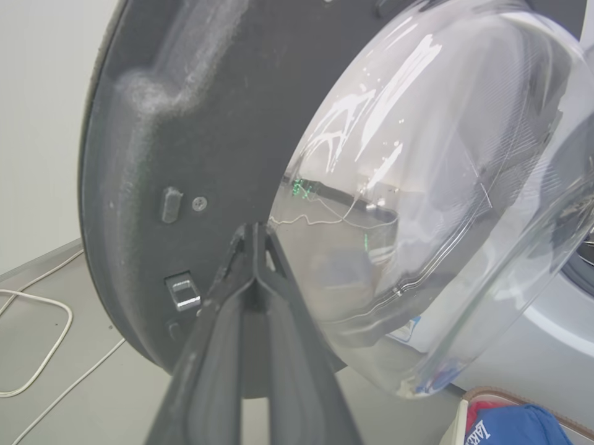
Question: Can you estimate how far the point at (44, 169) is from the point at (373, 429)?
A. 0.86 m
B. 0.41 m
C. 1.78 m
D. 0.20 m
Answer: A.

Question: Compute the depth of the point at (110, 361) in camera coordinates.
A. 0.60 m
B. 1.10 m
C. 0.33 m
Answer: A.

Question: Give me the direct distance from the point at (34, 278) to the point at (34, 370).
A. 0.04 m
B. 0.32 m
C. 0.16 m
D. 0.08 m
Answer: B.

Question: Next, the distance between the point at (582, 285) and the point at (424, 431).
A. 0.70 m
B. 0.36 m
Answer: B.

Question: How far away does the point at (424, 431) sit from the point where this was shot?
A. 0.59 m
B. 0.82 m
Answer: A.

